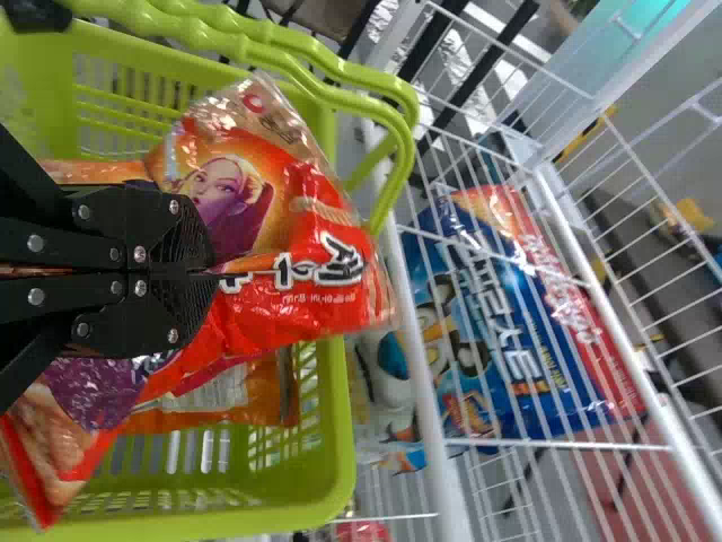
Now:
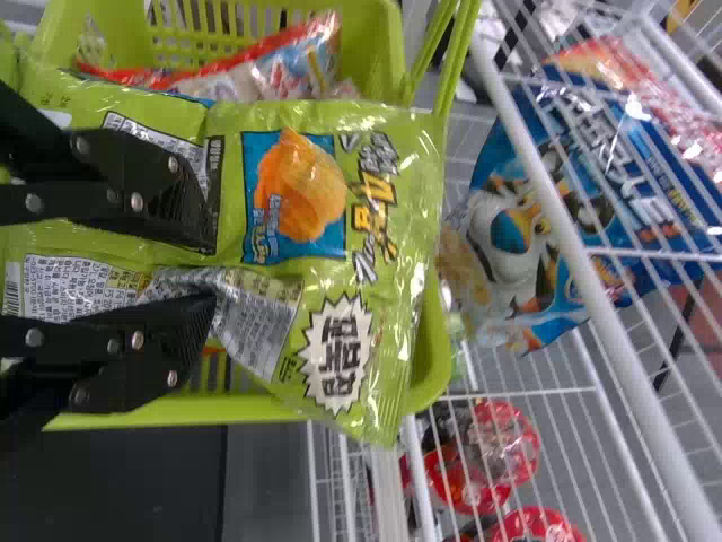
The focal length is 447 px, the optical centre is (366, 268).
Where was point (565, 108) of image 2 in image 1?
[460, 247]
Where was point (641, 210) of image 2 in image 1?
[513, 363]
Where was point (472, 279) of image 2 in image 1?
[354, 394]
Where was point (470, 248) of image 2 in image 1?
[357, 363]
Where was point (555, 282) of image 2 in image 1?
hidden
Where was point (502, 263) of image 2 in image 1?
[384, 386]
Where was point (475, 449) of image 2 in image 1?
out of view
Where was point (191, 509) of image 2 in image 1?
out of view
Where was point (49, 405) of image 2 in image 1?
on the gripper
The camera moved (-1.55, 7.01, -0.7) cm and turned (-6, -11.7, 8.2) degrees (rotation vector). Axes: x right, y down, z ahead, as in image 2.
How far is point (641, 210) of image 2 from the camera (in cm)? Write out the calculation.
In image 1: (513, 363)
Lens distortion: small
With the camera's turn undone = (513, 363) rotated by (6, 11.7, -8.2) degrees = (630, 291)
Parallax in y = 291 - 210 = 81 px
Pixels from centre = 291 - 268 = 23 px
Depth = (focal length * move down - pixels from centre * move ahead) / parallax = (447 * 7.01 - 23 * (-0.7)) / 81 = (3133.47 - (-16.1)) / 81 = 3149.57 / 81 = 38.9 cm
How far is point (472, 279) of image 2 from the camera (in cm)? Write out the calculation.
In image 1: (354, 394)
Lens distortion: small
With the camera's turn undone = (354, 394) rotated by (6, 11.7, -8.2) degrees = (460, 341)
Parallax in y = 341 - 279 = 62 px
Pixels from centre = 341 - 268 = 73 px
Depth = (focal length * move down - pixels from centre * move ahead) / parallax = (447 * 7.01 - 73 * (-0.7)) / 62 = (3133.47 - (-51.1)) / 62 = 3184.57 / 62 = 51.4 cm
